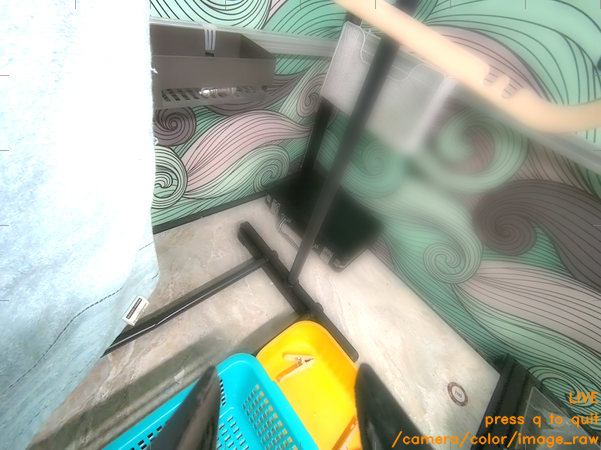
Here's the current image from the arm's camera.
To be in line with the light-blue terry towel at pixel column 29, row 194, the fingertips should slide 15 cm left.
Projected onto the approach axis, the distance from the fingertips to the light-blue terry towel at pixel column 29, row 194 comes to 8 cm.
